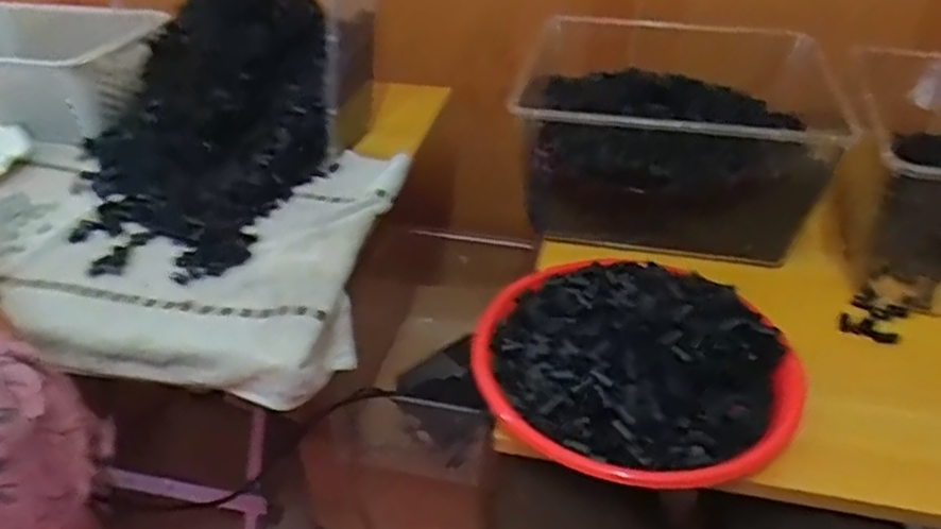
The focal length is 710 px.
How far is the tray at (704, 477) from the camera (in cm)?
54.8
